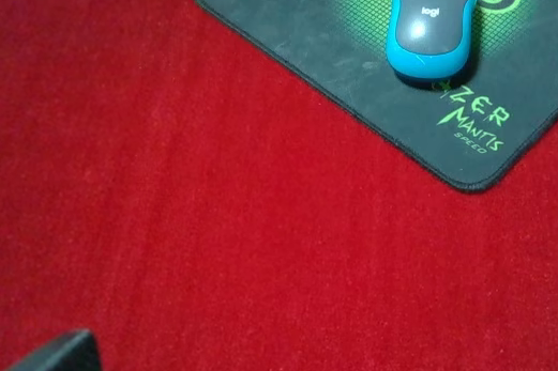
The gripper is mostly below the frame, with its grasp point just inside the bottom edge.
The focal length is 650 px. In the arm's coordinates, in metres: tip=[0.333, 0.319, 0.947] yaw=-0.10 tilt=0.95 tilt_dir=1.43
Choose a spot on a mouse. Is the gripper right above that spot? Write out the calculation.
Mouse: at (431, 25)
Spot straight below the gripper: below the image
Error right in the image ≈ 0.062 m
Error up in the image ≈ 0.278 m
Image right, in the arm's axes = (cos(yaw), sin(yaw)) = (cos(-0.10), sin(-0.10)) = (0.995, -0.100)
Image up, in the arm's axes = (-sin(yaw), cos(yaw)) = (0.100, 0.995)
Move = error right · image right + error up · image up = 0.062 · (0.995, -0.100) + 0.278 · (0.100, 0.995) = (0.089, 0.270) m
Goal = tip + move = (0.333, 0.319) + (0.089, 0.270) = (0.422, 0.589) m
Length of the move = √(0.089² + 0.270²) = 0.284 m
Lined up (within 0.02 m)? 0.284 ≥ 0.02, so no
